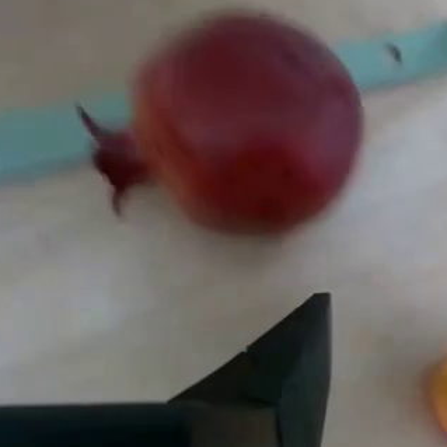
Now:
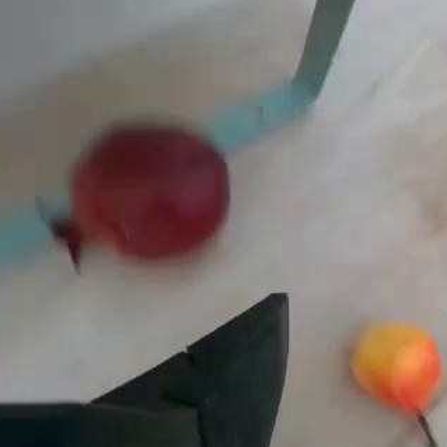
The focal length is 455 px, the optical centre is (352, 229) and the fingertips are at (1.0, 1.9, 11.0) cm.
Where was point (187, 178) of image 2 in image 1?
[315, 116]
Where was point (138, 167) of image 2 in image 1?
[249, 81]
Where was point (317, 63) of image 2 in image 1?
out of view
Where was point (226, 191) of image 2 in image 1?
[356, 148]
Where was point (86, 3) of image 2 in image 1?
out of view
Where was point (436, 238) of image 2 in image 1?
out of view
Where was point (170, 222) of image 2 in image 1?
[275, 173]
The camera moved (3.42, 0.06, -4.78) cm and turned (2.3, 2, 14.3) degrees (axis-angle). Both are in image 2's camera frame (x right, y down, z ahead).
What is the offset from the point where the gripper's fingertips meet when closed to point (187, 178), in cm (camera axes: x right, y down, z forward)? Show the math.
Match in image 1: (315, 116)
Lens distortion: small
Corrected for the turn = (315, 116) rotated by (-2.3, -2, -14.3) degrees = (275, 149)
Disparity in x = 275 − 187 = 88 px
Pixels from centre = 275 − 352 = -77 px
Depth = (focal length × move right − pixels from centre × move ahead) / disparity = (455 × 3.42 − (-77) × (-4.78)) / 88 = (1556.1 − 368.06) / 88 = 1188.04 / 88 = 13.5 cm
Right of the camera = (x − centre x) × depth / focal length = (187 − 352) × 13.5 / 455 = -4.9 cm
Down from the camera = (y − centre y) × depth / focal length = (178 − 229) × 13.5 / 455 = -1.5 cm
Offset = (right, down, depth) − fingertips = (-4.9, -1.5, 13.5) − (1.0, 1.9, 11.0) = (-5.9, -3.4, 2.5) cm
If I closed now, would that point be between the fingertips? no
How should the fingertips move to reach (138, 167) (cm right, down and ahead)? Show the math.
Match in image 1: (249, 81)
Lens distortion: small
Corrected for the turn = (249, 81) rotated by (-2.3, -2, -14.3) degrees = (202, 131)
Disparity in x = 202 − 138 = 64 px
Pixels from centre = 202 − 352 = -150 px
Depth = (focal length × move right − pixels from centre × move ahead) / disparity = (455 × 3.42 − (-150) × (-4.78)) / 64 = (1556.1 − 717) / 64 = 839.1 / 64 = 13.1 cm
Right of the camera = (x − centre x) × depth / focal length = (138 − 352) × 13.1 / 455 = -6.2 cm
Down from the camera = (y − centre y) × depth / focal length = (167 − 229) × 13.1 / 455 = -1.8 cm
Offset = (right, down, depth) − fingertips = (-6.2, -1.8, 13.1) − (1.0, 1.9, 11.0) = (-7.2, -3.7, 2.1) cm
If I closed now, would that point be between the fingertips? no
